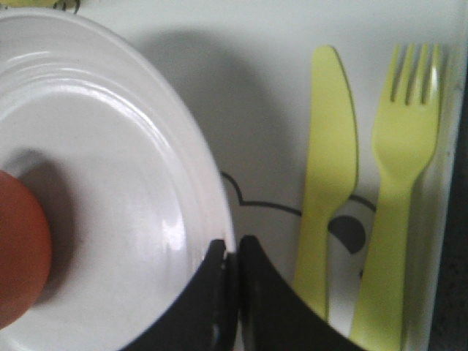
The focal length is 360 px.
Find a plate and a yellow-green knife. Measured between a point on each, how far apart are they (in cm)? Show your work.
Plate: at (99, 138), depth ≈ 15.9 cm
Yellow-green knife: at (332, 159), depth ≈ 16.7 cm
Difference in the image plane ≈ 10.5 cm
Depth difference = 16.7 − 15.9 = 0.8 cm
Total distance = √(difference in the image plane² + depth difference²) = √(10.5² + 0.8²) = 10.5 cm
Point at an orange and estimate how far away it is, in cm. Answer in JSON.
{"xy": [25, 233], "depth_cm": 15.2}
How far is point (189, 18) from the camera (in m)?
0.211
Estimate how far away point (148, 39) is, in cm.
22.0
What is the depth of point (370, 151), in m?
0.163
